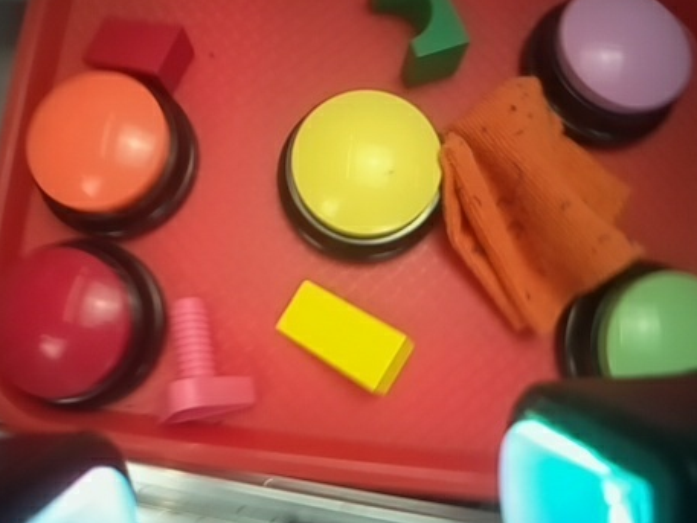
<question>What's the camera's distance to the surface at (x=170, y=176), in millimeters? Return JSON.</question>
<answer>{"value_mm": 244}</answer>
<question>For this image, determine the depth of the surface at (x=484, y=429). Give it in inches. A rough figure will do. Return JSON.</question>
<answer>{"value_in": 10}</answer>
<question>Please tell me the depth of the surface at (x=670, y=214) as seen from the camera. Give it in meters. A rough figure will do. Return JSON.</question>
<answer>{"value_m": 0.28}</answer>
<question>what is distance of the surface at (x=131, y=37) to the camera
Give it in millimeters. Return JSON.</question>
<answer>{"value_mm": 259}</answer>
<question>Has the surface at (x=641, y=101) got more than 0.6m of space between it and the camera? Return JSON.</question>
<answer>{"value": false}</answer>
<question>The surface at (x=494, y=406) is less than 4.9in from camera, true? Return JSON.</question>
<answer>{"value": false}</answer>
